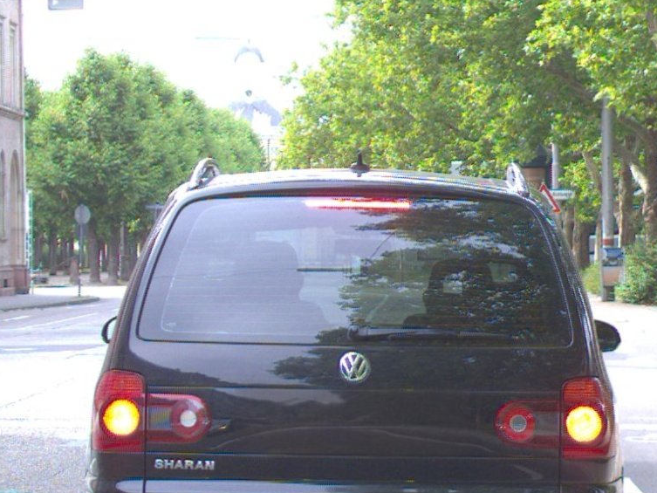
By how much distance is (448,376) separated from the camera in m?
9.06

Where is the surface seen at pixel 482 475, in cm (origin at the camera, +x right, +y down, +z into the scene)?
(46, 69, 903)

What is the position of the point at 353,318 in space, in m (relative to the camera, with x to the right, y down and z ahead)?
(0.08, 0.22, 9.24)

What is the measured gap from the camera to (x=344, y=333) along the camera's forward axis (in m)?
9.16

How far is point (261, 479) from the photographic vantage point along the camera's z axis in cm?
910

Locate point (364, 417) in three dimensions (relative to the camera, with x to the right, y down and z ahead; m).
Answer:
(0.11, 0.52, 9.07)

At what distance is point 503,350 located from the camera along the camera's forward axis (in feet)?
29.7

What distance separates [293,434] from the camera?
9.08 m

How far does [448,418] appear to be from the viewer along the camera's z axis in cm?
904

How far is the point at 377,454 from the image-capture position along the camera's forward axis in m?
9.03

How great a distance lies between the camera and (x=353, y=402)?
9087 mm

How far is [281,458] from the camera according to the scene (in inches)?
361
